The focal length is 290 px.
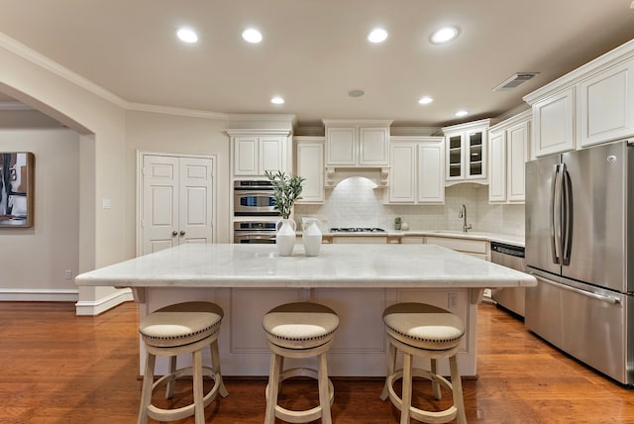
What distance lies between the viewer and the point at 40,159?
3.80 meters

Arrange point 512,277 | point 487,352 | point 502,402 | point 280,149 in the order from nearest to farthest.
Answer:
point 512,277 → point 502,402 → point 487,352 → point 280,149

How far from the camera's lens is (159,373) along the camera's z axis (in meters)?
2.12

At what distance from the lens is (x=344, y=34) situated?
2.33 metres

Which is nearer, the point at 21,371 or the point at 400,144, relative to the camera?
the point at 21,371

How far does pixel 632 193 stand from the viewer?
2016 mm

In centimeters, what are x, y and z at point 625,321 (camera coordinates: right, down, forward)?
(221, 78, 204)

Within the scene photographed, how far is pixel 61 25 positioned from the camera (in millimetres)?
2258

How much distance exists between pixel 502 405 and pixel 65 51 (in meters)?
4.54

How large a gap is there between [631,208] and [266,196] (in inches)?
147

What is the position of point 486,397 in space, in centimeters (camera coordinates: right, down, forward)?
(115, 126, 193)

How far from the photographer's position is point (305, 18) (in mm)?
2152

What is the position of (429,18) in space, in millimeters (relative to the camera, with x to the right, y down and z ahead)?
(843, -1452, 2137)

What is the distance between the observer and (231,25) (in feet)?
7.35

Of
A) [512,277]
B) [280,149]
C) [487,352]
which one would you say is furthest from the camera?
[280,149]

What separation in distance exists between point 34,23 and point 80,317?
2.98 meters

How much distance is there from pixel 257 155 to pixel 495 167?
136 inches

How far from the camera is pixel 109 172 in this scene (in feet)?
12.1

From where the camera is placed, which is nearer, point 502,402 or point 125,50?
point 502,402

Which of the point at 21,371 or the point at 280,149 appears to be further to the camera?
the point at 280,149

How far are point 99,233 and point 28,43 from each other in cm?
201

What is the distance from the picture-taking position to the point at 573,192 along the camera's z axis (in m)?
2.38

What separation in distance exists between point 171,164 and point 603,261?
479cm
